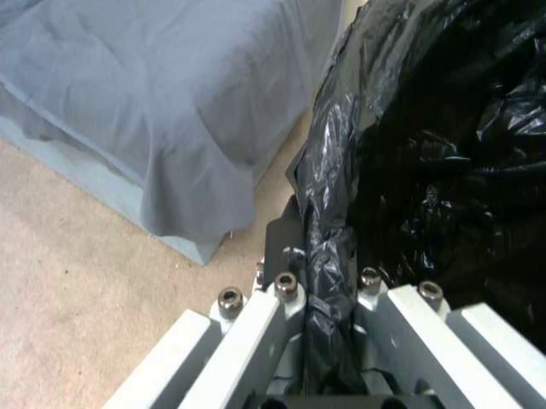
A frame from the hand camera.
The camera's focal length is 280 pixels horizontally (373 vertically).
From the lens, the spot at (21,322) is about 55.4 centimeters away.
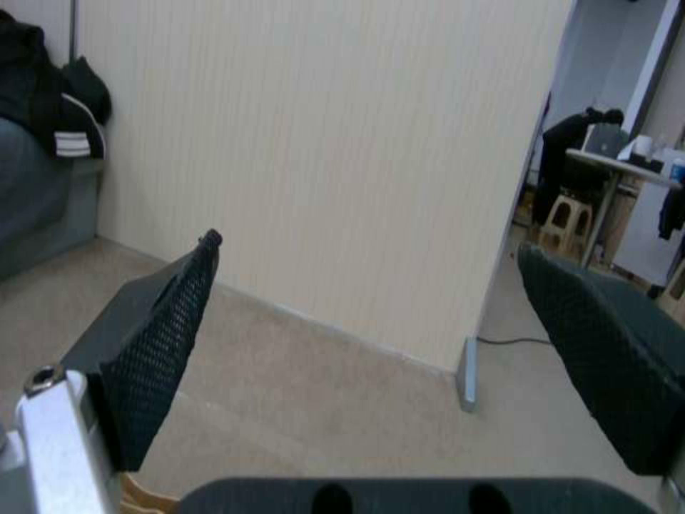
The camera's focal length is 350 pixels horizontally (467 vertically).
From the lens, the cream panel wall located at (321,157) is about 101.7 centimeters away.
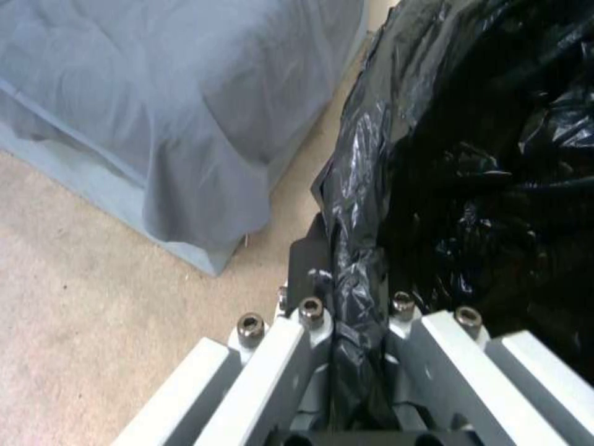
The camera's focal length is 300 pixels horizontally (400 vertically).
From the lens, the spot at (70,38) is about 41.5 centimeters away.
